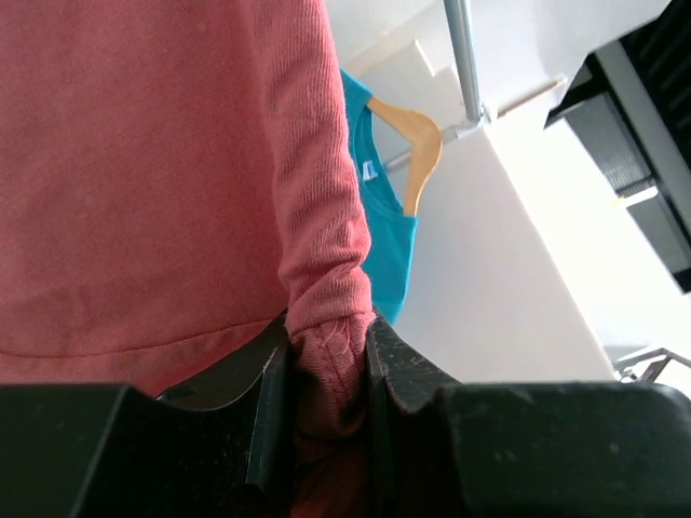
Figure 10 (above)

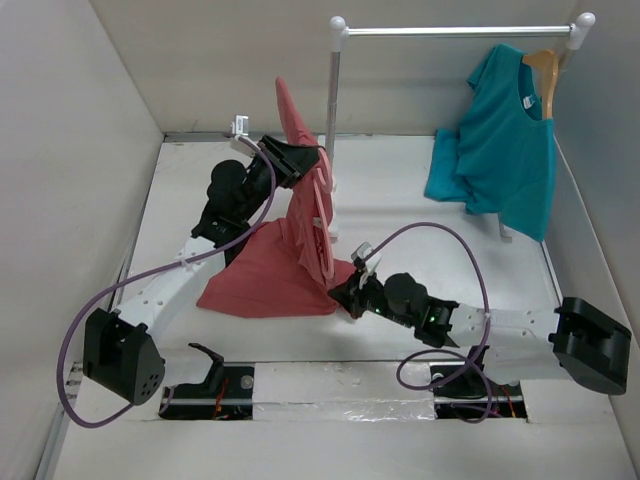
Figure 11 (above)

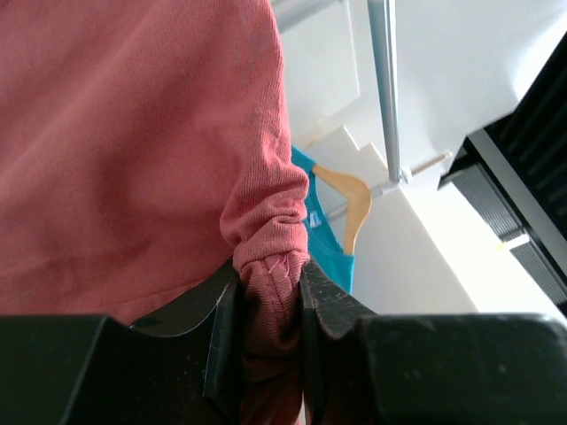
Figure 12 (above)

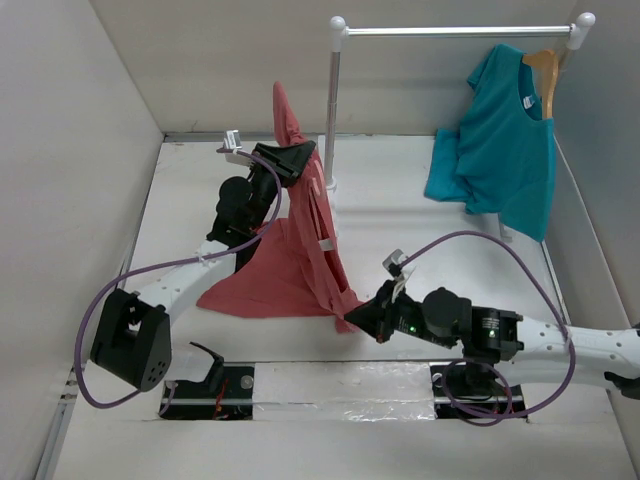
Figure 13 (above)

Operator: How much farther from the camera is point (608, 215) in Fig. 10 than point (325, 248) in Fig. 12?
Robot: 1162 mm.
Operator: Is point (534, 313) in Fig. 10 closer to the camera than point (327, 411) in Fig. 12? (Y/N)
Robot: N.
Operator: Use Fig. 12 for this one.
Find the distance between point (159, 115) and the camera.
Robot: 163 mm.
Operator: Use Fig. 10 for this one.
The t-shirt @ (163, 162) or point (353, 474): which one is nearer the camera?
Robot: Point (353, 474).
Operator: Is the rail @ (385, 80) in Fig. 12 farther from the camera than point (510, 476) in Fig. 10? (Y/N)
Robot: Y.
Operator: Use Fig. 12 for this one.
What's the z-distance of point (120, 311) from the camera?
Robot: 161 mm.
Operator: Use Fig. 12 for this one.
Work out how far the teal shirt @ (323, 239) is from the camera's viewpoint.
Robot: 647 mm.
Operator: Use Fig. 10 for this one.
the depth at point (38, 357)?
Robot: 184 mm.
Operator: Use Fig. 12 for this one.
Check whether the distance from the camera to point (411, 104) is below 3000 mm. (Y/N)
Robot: Y.
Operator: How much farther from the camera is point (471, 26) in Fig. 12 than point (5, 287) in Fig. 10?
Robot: 652 mm.
